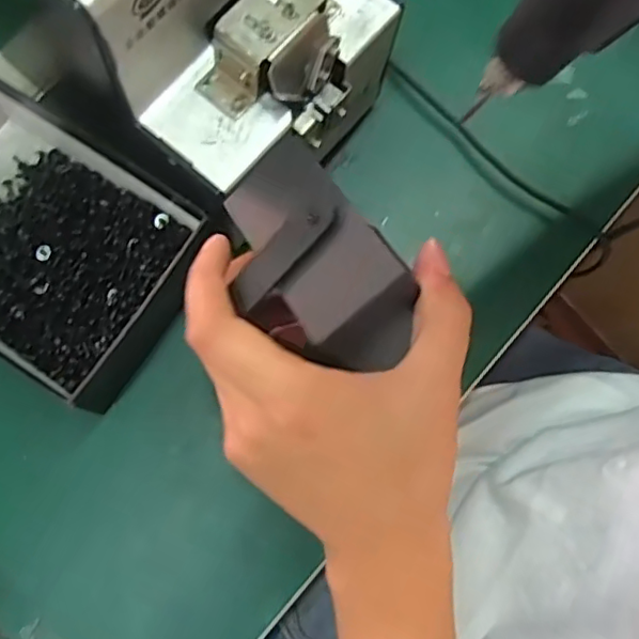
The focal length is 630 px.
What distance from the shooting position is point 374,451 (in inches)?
8.67

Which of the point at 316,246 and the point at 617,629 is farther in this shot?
the point at 617,629

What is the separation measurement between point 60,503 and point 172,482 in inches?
2.37

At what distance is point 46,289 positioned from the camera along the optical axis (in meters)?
0.326

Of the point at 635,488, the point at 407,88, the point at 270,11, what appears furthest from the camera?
the point at 407,88

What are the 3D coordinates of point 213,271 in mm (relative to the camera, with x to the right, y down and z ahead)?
(-40, -18, 232)

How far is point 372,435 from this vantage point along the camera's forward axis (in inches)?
8.67

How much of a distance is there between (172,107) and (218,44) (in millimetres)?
33

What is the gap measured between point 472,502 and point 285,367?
0.840 feet

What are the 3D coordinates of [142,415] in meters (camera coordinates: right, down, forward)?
(-0.094, 0.051, 0.322)

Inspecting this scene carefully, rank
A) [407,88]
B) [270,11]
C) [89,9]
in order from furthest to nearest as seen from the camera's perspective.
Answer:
[407,88] → [270,11] → [89,9]

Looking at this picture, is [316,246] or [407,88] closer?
[316,246]

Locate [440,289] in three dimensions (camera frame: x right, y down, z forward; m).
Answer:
(0.041, -0.010, 0.222)

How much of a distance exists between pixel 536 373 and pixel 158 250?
0.315 m

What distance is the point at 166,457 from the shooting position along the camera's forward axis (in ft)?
1.043

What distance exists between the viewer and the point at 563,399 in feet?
1.557

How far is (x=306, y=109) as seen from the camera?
0.294 metres

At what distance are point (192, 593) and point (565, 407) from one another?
302mm

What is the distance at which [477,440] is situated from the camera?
1.527ft

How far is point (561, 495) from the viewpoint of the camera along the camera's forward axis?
1.236 feet

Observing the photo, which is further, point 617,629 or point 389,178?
point 389,178

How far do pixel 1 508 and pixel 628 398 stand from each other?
1.372 feet

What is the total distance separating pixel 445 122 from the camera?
374 millimetres
